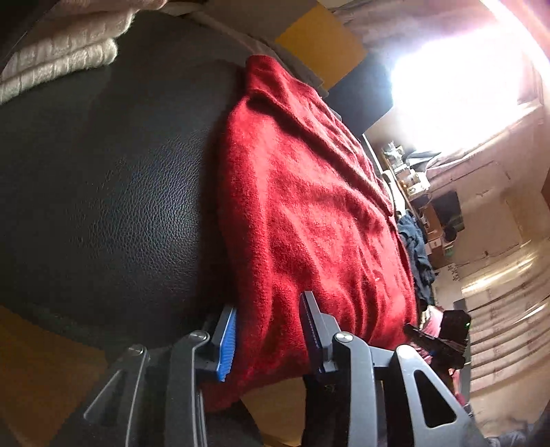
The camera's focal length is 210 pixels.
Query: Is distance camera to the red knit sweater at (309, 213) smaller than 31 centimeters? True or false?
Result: true
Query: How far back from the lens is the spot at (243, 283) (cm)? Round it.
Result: 12 centimeters
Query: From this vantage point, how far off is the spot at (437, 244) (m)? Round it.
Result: 1.96 meters
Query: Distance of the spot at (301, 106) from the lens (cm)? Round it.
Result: 28 centimeters
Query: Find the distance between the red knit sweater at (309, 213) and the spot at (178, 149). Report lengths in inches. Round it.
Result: 5 inches
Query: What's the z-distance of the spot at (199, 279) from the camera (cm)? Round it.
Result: 12 centimeters
